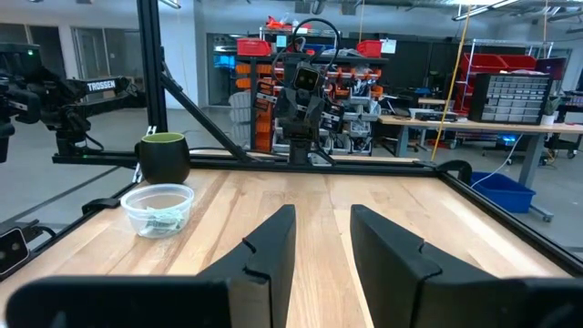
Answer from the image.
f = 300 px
Looking at this photo, what's the depth of pixel x=518, y=87?
[a] 0.5 m [b] 2.4 m [c] 1.1 m [d] 5.2 m

[b] 2.4 m

farther from camera: pixel x=125, y=18 or pixel x=480, y=118?
[a] pixel x=125, y=18 [b] pixel x=480, y=118

[a] pixel x=125, y=18

At what distance from the camera does pixel x=500, y=82 appear?
[a] 4.9 m [b] 20.3 m [c] 10.0 m [d] 2.4 m

[d] 2.4 m

Distance of pixel x=24, y=142 from the lens?
[a] 9.0 m [b] 4.1 m [c] 0.9 m [d] 1.9 m

[b] 4.1 m

what's the real distance pixel x=125, y=18 to pixel x=154, y=173
[a] 7.6 m [b] 10.8 m [c] 5.4 m

[c] 5.4 m

Depth to pixel x=366, y=149, please.
[a] 1.3 m [b] 2.4 m [c] 4.5 m

[b] 2.4 m

How far into the scene is pixel x=154, y=173, counting from the camera?
[a] 2.4 m [b] 1.2 m [c] 0.6 m [d] 4.7 m

[c] 0.6 m

From pixel x=480, y=118, how far is pixel x=500, y=82?
[a] 0.6 m [b] 0.2 m [c] 0.3 m [d] 0.1 m

[c] 0.3 m

